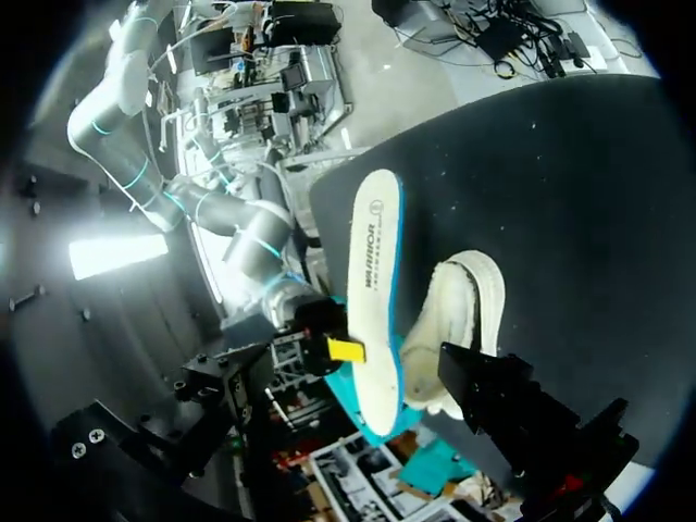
Depth estimate for pixel (266, 325), please. In meters, please.
That's 1.80 meters.
Depth estimate for pixel (332, 114), please. In meters, please.
That's 1.63 meters.
Depth estimate for pixel (433, 456), please. In meters, please.
That's 1.02 meters.
